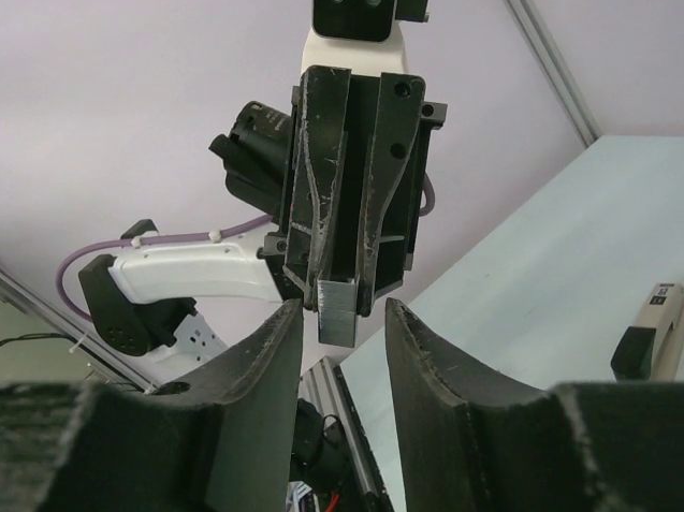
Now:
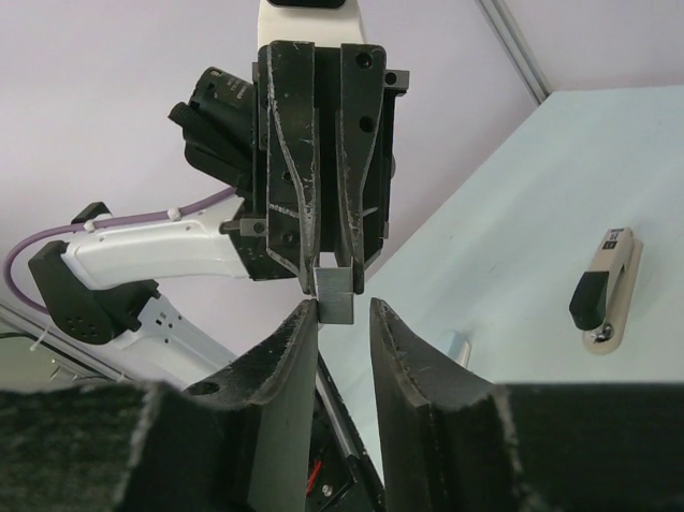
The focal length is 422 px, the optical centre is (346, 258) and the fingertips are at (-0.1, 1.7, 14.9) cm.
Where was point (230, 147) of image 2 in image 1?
[265, 176]
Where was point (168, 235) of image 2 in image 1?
[207, 256]
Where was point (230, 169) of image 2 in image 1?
[266, 196]
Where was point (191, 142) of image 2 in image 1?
[231, 171]
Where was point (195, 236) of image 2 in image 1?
[233, 259]
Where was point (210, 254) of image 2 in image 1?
[246, 278]
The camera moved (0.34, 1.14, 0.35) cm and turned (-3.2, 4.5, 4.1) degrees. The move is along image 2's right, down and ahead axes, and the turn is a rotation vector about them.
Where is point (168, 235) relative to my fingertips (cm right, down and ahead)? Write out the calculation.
Same point in image 1: (207, 256)
Lens distortion: small
Corrected for the turn = (207, 256) rotated by (3.2, -4.5, -4.1) degrees = (168, 243)
Shift in y = 243 - 235 = 8 px, too small to triangulate
Estimated depth ≈ 35.7 cm
Right of the camera ≈ -15.2 cm
Down from the camera ≈ -2.0 cm
Offset = (right, down, depth) - fingertips = (-15.2, -2.0, 35.7) - (-0.1, 1.7, 14.9) = (-15.1, -3.7, 20.8) cm
Would closing now pinch that exact spot? no
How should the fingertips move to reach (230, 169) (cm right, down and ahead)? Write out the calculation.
Same point in image 1: (266, 196)
Lens distortion: small
Corrected for the turn = (266, 196) rotated by (3.2, -4.5, -4.1) degrees = (225, 178)
Shift in y = 178 - 169 = 9 px, too small to triangulate
Estimated depth ≈ 30.7 cm
Right of the camera = (x - centre x) * depth / focal length = (230 - 346) * 30.7 / 422 = -8.4 cm
Down from the camera = (y - centre y) * depth / focal length = (169 - 258) * 30.7 / 422 = -6.5 cm
Offset = (right, down, depth) - fingertips = (-8.4, -6.5, 30.7) - (-0.1, 1.7, 14.9) = (-8.3, -8.2, 15.8) cm
Would closing now pinch that exact spot? no
